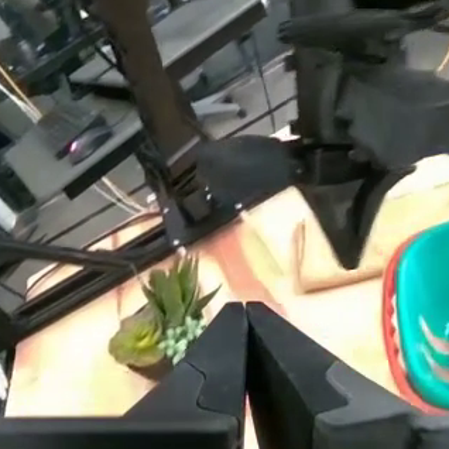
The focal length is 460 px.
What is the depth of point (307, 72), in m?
0.26
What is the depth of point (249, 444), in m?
0.41
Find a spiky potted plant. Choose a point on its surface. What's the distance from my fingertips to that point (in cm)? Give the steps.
Where the fingertips would meet: at (250, 321), depth ≈ 10.9 cm
Spiky potted plant: at (157, 333), depth ≈ 47.3 cm
Ahead = object depth − fingertip depth = 47.3 − 10.9 = 36.4 cm
Right of the fingertips ≈ -6.1 cm
Down from the fingertips ≈ 7.5 cm
Straight-line distance = √(ahead² + right² + down²) = √(36.4² + (-6.1)² + 7.5²) = 37.7 cm
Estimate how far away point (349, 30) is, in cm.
23.7
